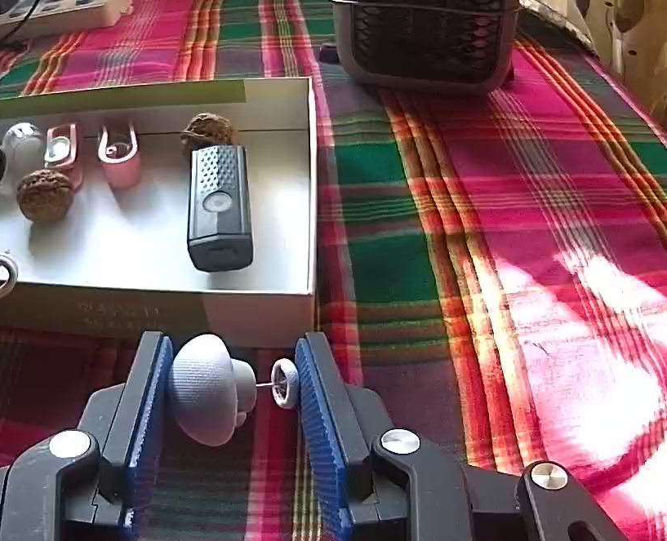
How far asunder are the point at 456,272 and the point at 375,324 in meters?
0.047

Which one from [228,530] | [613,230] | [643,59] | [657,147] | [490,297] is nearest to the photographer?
[228,530]

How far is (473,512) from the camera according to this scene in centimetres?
7.4

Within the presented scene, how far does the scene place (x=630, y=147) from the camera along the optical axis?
29.3 centimetres

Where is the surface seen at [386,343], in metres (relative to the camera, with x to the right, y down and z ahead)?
(0.021, 0.029, 0.196)

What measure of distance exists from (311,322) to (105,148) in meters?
0.155

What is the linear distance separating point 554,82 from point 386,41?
15.4 cm

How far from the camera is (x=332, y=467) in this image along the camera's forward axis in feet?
0.262

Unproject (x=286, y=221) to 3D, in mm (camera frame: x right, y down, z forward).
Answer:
(-22, -23, 234)

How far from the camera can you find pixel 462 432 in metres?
0.173

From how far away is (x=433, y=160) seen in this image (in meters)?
0.268

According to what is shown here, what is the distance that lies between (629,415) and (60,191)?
0.914 ft

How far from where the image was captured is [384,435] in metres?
0.086

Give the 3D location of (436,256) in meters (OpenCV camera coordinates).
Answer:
(0.047, -0.006, 0.226)

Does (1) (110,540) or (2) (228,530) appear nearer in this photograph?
(1) (110,540)

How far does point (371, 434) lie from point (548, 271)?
16.6cm

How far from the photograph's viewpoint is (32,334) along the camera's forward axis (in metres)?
0.187

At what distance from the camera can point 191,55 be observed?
0.352 m

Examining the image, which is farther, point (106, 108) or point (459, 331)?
point (106, 108)

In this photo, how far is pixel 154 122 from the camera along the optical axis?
0.890 ft

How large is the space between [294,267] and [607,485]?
160 mm

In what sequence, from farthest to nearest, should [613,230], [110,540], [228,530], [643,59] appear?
[643,59], [613,230], [228,530], [110,540]

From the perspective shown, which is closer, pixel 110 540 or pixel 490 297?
pixel 110 540
